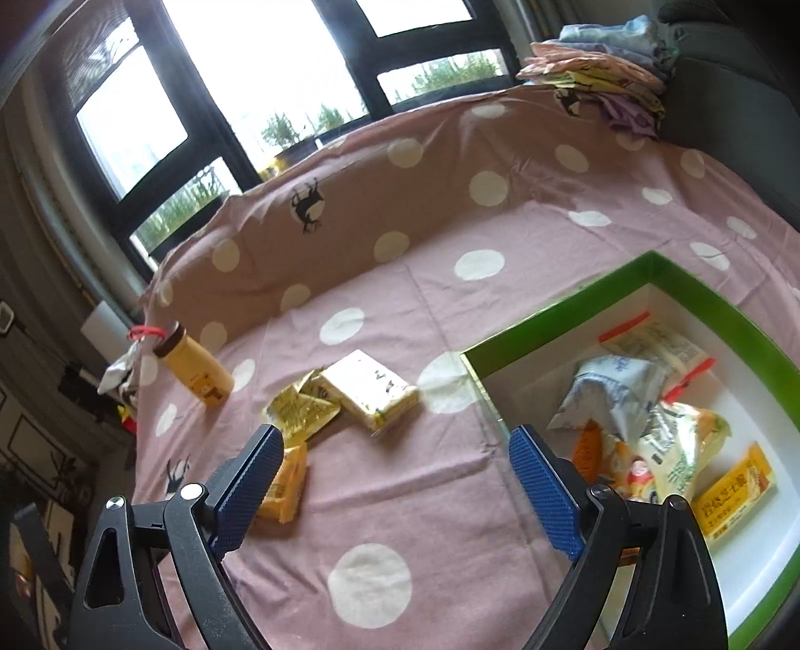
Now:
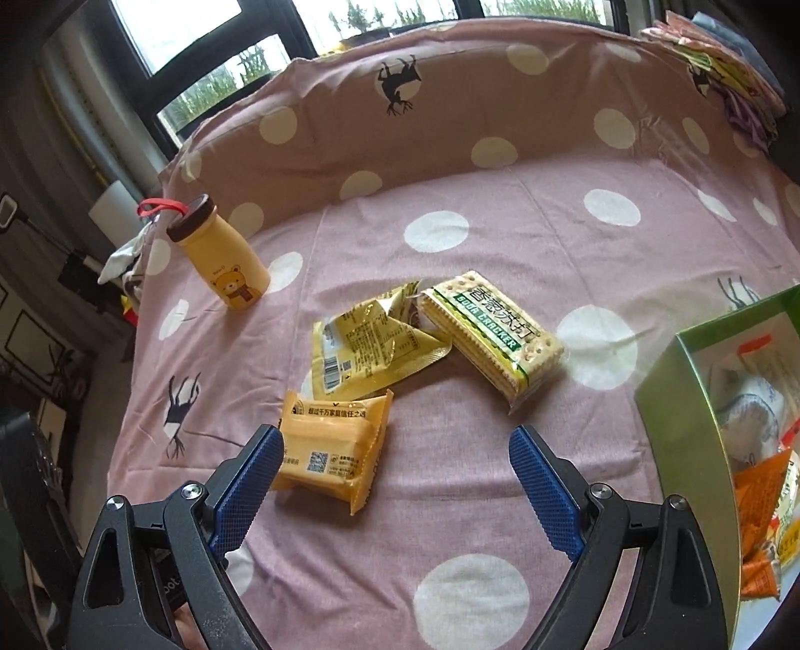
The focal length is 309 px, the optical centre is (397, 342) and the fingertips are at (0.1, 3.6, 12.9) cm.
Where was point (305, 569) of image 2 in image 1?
[261, 573]
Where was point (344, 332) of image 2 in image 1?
[278, 410]
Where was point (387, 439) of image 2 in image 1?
[307, 475]
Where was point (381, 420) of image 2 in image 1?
[298, 461]
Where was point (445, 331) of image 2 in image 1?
[337, 396]
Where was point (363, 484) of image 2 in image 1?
[288, 503]
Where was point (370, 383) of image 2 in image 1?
[294, 440]
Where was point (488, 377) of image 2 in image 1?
[363, 422]
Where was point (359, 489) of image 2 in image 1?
[284, 505]
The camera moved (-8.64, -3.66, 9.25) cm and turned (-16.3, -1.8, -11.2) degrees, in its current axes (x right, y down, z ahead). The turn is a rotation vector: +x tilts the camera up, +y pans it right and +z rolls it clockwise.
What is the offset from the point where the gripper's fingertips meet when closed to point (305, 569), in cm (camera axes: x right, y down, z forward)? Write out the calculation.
Match in image 1: (261, 573)
Lens distortion: too large to triangulate
Depth by eye ≈ 16.2 cm
Right of the camera ≈ -6.3 cm
Down from the camera ≈ 15.5 cm
Offset = (right, down, depth) - fingertips = (-6.3, 15.5, 16.2) - (0.1, 3.6, 12.9) = (-6.4, 11.9, 3.3) cm
Between the fingers? no
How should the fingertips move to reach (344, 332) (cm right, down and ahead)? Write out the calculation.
Match in image 1: (278, 410)
Lens distortion: too large to triangulate
Depth by eye ≈ 24.2 cm
Right of the camera = (x - centre x) × depth / focal length = (344 - 397) × 24.2 / 309 = -4.2 cm
Down from the camera = (y - centre y) × depth / focal length = (332 - 342) × 24.2 / 309 = -0.8 cm
Offset = (right, down, depth) - fingertips = (-4.2, -0.8, 24.2) - (0.1, 3.6, 12.9) = (-4.3, -4.4, 11.3) cm
Between the fingers? no
